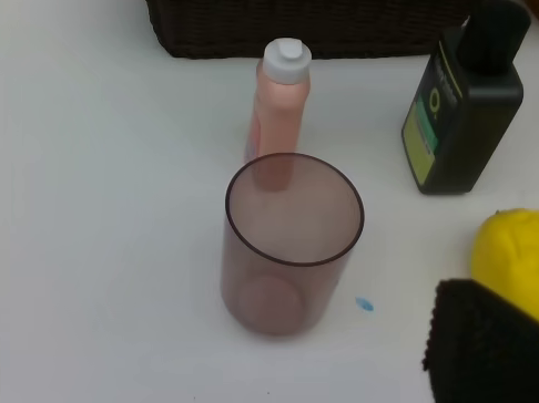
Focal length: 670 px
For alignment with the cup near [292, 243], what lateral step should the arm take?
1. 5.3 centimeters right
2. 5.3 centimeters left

1.

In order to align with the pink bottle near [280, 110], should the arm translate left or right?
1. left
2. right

2.

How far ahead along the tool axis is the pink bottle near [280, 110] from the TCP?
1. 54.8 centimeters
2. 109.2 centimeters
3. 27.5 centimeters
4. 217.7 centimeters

3.

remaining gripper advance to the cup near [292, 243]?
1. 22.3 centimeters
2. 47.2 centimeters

1.

